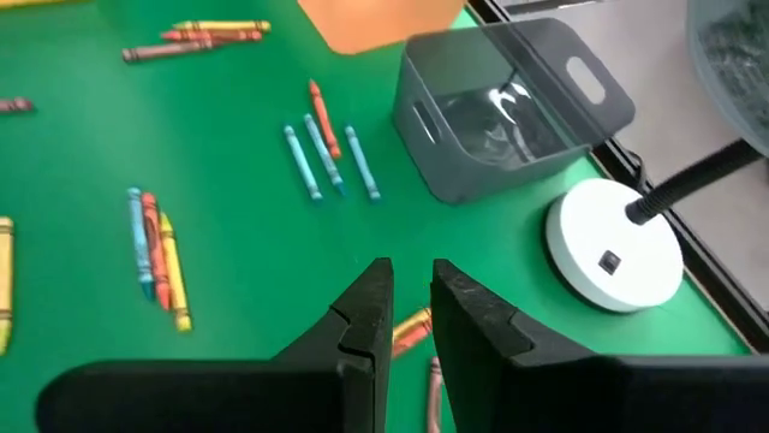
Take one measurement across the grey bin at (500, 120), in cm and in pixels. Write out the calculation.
Physical size ≈ 21.4 cm
Edge pixels: (399, 132), (605, 68)
Size in the image = √((605 - 399)² + (132 - 68)²) = 216 px
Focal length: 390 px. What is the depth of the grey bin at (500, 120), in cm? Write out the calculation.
Depth = focal length × physical size / size in the image = 390 × 21.4 / 216 = 38.6 cm
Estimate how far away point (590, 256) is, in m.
0.33
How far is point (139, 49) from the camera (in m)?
0.36
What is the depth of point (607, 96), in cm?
37.7
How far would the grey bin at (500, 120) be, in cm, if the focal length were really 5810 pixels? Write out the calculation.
Depth = focal length × physical size / size in the image = 5810 × 21.4 / 216 = 575.6 cm
